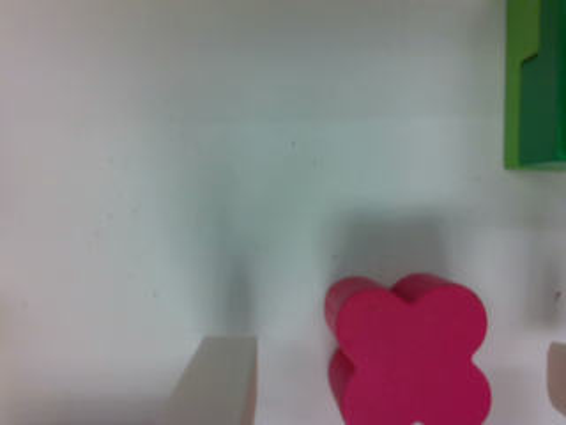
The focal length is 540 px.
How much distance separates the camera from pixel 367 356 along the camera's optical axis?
0.141 m

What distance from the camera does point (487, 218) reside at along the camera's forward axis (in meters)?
0.168

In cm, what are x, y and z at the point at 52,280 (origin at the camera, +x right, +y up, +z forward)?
(-6.9, -2.1, 16.1)

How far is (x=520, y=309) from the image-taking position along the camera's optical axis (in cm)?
16.9

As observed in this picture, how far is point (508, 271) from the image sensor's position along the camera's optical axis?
0.168 m

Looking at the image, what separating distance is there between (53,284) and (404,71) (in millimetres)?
123

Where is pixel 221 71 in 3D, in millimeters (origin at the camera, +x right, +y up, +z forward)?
(-19, 42, 163)

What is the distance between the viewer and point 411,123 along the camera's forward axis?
0.166 meters

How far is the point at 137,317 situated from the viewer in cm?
16.3

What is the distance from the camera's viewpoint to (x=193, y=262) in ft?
0.536

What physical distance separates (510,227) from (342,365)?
6.7 cm

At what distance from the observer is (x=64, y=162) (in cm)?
16.1

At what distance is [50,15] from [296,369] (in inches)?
5.04

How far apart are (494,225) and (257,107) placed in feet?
0.267

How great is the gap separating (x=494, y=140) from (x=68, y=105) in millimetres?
129

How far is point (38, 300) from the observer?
161 millimetres

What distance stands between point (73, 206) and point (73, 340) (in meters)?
0.040

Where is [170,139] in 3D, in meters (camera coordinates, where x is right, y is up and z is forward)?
(-0.034, 0.022, 0.163)
